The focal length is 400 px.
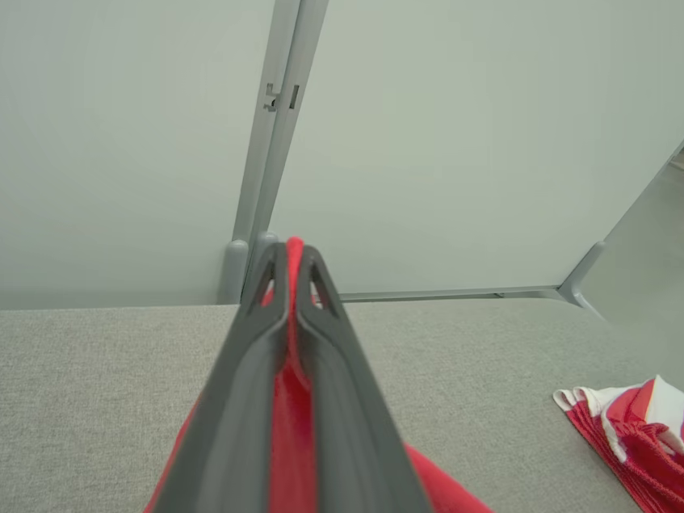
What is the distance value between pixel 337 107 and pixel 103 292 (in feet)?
1.52

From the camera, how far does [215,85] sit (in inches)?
18.26

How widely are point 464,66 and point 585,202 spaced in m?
0.53

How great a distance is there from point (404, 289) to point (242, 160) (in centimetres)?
51.6

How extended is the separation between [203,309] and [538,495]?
298 mm

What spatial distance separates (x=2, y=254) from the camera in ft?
1.56

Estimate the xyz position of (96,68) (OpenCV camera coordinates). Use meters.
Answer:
(-0.275, -0.213, 0.396)

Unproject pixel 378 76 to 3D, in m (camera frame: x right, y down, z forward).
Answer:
(0.051, -0.257, 0.563)

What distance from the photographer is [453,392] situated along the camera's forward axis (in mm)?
363

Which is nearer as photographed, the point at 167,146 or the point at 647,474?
the point at 647,474

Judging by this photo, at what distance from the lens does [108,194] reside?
1.609 feet

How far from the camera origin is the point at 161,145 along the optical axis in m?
0.48

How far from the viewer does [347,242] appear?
0.76 meters

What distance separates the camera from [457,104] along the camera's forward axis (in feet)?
2.13

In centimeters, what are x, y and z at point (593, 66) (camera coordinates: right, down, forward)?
(42.3, -32.3, 71.1)

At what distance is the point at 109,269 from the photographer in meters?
0.56

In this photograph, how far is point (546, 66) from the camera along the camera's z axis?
0.67 metres

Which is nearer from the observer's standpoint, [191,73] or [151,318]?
[151,318]

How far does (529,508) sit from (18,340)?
38.4 cm

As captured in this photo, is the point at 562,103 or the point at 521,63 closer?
the point at 521,63

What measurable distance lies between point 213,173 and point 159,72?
15.1 cm

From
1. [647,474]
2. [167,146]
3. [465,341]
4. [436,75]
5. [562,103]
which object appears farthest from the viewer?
[562,103]

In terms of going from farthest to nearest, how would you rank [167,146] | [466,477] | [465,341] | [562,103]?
[562,103] → [167,146] → [465,341] → [466,477]
